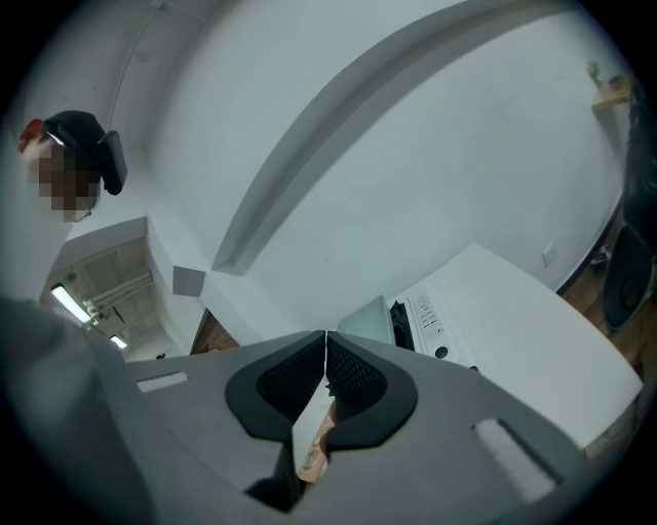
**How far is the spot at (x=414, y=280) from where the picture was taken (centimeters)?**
Its depth is about 64.1 centimeters.

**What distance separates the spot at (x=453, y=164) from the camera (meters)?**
Roughly 0.442 meters.

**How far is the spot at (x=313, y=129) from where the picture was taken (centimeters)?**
Around 51.9 centimeters.

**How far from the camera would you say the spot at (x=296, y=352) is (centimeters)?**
I'd estimate 7.6 centimeters.

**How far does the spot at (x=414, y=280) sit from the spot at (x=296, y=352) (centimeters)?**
69.1 centimeters

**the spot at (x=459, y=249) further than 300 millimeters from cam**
yep

